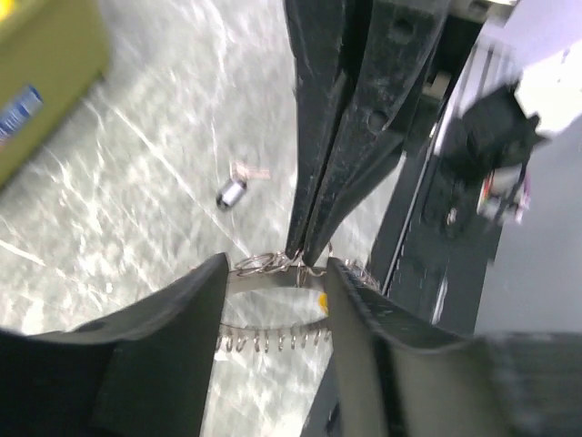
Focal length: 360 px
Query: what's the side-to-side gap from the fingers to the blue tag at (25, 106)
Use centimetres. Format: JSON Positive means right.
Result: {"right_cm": -27.6}
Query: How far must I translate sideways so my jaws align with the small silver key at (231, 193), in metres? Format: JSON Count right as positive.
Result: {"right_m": -0.071}
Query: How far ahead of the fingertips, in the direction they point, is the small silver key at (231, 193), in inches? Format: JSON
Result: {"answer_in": 9.2}
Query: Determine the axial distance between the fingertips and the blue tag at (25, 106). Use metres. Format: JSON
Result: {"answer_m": 0.243}
